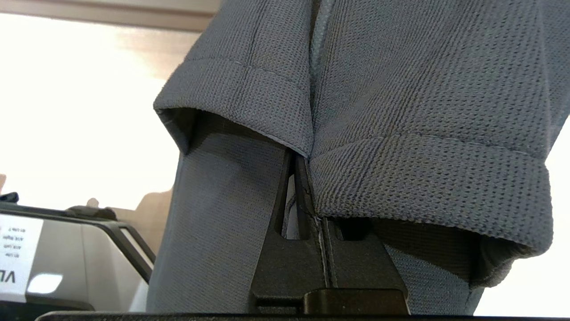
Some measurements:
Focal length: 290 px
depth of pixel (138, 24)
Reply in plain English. Seen from the camera, pixel (138, 24) lies at a depth of 0.648 meters.
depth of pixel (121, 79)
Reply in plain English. Seen from the camera, pixel (121, 79) lies at a depth of 0.630 meters.
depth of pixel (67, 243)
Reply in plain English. Seen from the camera, pixel (67, 243) lies at a depth of 0.346 meters.
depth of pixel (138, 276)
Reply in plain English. Seen from the camera, pixel (138, 276) lies at a depth of 0.351 meters.
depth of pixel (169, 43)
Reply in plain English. Seen from the camera, pixel (169, 43) lies at a depth of 0.649 meters.
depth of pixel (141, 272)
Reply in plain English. Seen from the camera, pixel (141, 272) lies at a depth of 0.356 meters.
